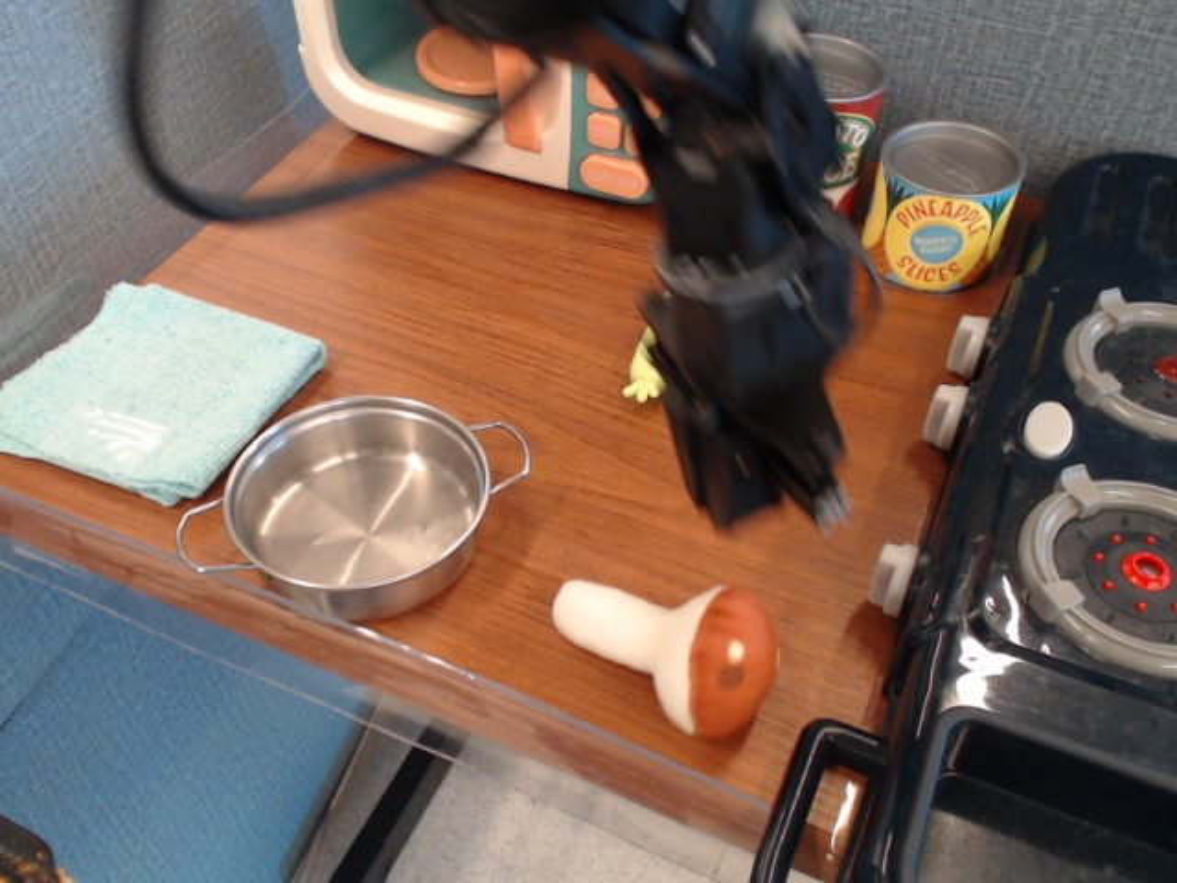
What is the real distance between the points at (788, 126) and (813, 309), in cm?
6.7
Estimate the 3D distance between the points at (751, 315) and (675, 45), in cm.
9.5
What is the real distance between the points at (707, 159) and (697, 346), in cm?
6.7
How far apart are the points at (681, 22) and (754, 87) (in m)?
0.03
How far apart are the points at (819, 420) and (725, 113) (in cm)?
9.9
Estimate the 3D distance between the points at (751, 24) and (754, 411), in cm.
11.7
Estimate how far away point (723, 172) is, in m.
0.28
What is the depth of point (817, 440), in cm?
31.5
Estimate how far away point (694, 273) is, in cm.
30.5
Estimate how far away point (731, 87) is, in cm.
24.8
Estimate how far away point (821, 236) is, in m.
0.31
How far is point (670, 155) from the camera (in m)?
0.29
